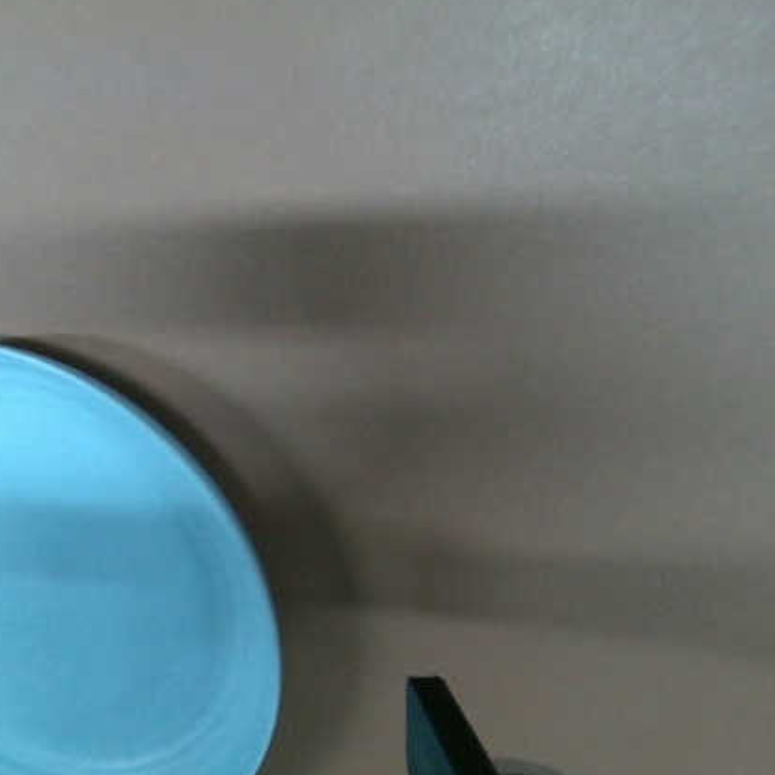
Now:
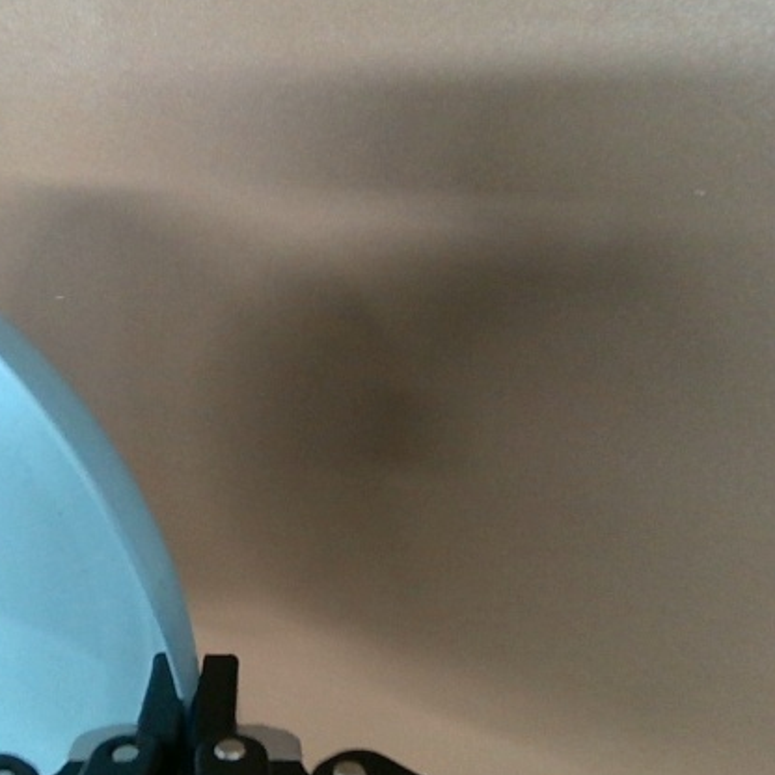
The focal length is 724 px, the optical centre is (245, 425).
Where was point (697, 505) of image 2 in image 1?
[394, 355]
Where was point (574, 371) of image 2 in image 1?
[237, 222]
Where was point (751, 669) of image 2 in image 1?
[495, 545]
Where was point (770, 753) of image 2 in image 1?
[538, 645]
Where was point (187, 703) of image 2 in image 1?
on the gripper
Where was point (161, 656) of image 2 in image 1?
on the gripper
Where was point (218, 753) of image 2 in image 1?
on the gripper
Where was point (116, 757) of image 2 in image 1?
on the gripper
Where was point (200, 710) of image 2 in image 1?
on the gripper
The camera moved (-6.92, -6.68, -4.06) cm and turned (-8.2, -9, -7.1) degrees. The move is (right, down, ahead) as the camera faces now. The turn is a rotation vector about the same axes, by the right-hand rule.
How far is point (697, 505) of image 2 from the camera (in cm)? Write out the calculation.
In image 1: (394, 355)
Lens distortion: small
Without the rotation = (394, 355) rotated by (8.2, 9, 7.1) degrees = (537, 270)
Parallax in y = 270 − 505 = -235 px
Pixels from centre = 270 − 425 = -155 px
Depth = (focal length × move down − pixels from centre × move ahead) / parallax = (724 × (-6.68) − (-155) × (-4.06)) / (-235) = (-4836.32 − 629.3) / (-235) = -5465.62 / (-235) = 23.3 cm
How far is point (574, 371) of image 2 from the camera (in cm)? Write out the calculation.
In image 1: (237, 222)
Lens distortion: small
Without the rotation = (237, 222) rotated by (8.2, 9, 7.1) degrees = (388, 109)
Parallax in y = 109 − 371 = -262 px
Pixels from centre = 109 − 425 = -316 px
Depth = (focal length × move down − pixels from centre × move ahead) / parallax = (724 × (-6.68) − (-316) × (-4.06)) / (-262) = (-4836.32 − 1282.96) / (-262) = -6119.28 / (-262) = 23.4 cm
